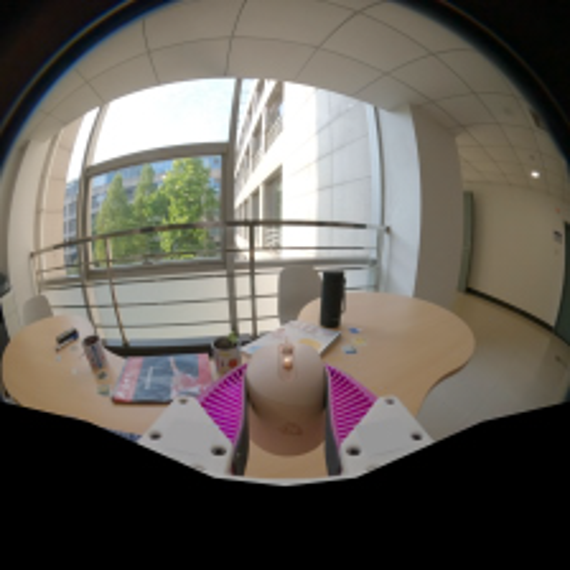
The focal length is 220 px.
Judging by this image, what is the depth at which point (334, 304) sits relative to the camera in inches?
31.33

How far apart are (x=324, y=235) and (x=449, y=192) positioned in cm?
147.8

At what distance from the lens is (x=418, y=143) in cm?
146.6

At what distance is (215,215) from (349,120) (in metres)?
2.15

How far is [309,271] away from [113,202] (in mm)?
1862

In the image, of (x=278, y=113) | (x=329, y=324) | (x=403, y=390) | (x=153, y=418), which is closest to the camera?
(x=153, y=418)

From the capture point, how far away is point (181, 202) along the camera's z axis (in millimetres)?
1658

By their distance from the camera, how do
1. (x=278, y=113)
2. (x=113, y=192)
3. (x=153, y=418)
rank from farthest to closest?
(x=278, y=113) → (x=113, y=192) → (x=153, y=418)

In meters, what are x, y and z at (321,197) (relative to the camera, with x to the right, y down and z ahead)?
(0.448, -1.067, 2.566)

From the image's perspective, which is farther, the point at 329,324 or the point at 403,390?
the point at 329,324

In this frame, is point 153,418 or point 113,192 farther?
point 113,192

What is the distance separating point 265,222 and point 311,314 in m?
1.05

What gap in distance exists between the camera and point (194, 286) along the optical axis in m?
1.81

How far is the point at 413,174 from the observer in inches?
64.21

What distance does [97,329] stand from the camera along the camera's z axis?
1599mm

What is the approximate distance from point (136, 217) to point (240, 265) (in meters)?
1.06

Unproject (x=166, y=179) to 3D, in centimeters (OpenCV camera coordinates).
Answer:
(-102.2, -90.3, 156.2)

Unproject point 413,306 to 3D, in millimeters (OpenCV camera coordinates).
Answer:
(673, 117, 1028)

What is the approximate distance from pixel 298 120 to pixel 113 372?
294.2 centimetres

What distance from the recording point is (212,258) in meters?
1.83

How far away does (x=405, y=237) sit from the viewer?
6.219ft

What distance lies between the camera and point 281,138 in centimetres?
200.7
